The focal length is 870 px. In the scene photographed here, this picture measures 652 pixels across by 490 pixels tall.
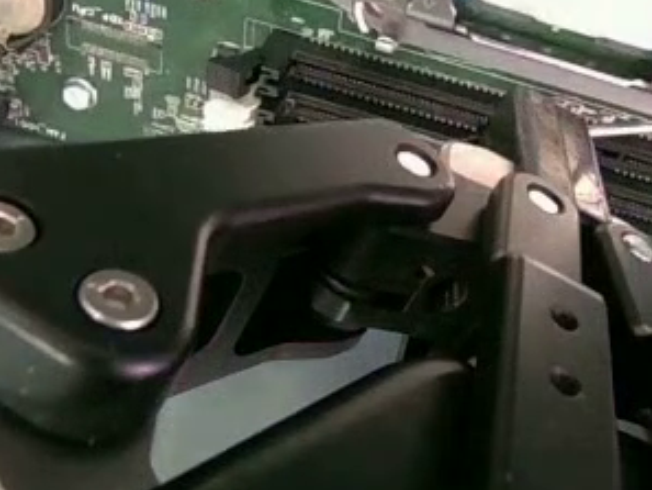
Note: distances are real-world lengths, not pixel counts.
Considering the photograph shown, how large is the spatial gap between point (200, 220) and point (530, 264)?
3.7cm

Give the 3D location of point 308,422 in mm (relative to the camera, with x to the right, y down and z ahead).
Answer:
(-1, 16, 80)

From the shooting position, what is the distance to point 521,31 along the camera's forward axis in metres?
0.163

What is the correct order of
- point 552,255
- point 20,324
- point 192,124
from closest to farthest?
point 20,324 < point 552,255 < point 192,124

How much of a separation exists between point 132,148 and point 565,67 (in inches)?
3.97

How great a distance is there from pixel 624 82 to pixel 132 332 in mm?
121

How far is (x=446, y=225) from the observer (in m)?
0.114

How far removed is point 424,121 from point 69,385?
0.410ft

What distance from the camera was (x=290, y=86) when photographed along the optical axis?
0.604 ft

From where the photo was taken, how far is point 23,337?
0.073 meters

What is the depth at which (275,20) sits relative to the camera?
0.601 ft

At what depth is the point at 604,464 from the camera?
0.074m

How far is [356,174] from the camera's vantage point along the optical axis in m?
0.107

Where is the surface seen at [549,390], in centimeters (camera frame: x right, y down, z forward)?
(2.1, 1.4, 8.1)

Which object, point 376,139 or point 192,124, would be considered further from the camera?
point 192,124

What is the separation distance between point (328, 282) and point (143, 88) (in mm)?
108

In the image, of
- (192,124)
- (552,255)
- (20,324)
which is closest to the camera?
(20,324)

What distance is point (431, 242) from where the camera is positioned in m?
0.111

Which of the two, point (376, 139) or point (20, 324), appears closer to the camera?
point (20, 324)

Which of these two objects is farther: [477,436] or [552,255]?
[552,255]

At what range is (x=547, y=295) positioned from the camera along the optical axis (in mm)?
95

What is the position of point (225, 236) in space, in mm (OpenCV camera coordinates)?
(-10, -1, 92)

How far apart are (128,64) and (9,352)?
0.138 metres
